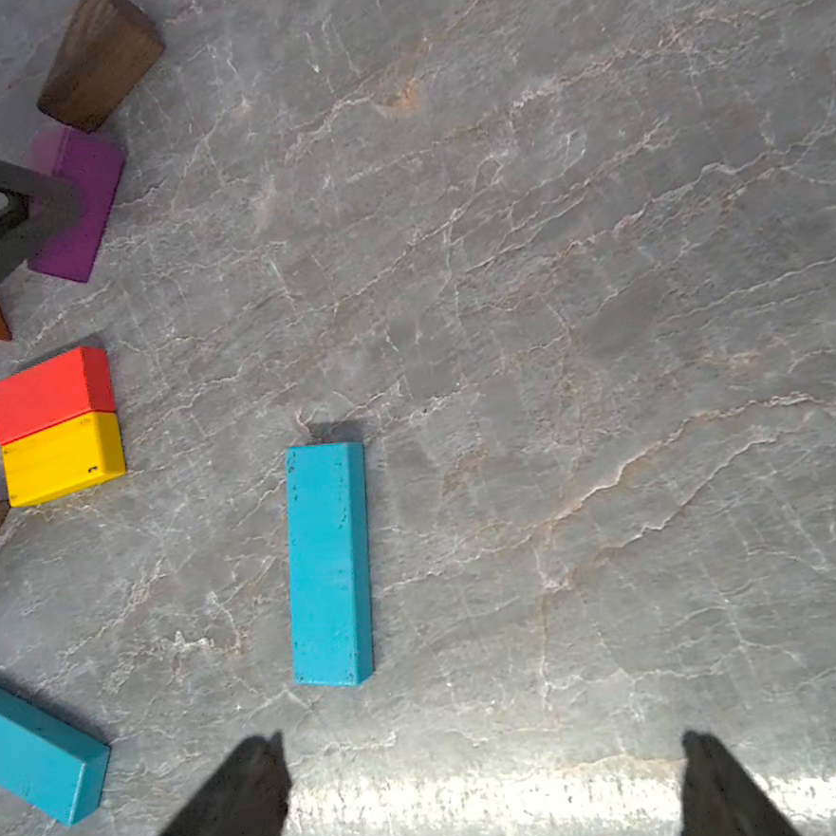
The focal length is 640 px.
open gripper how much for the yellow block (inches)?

1.2

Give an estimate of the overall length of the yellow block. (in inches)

2.4

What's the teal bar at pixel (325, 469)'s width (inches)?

1.3

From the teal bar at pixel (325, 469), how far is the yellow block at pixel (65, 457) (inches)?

5.3

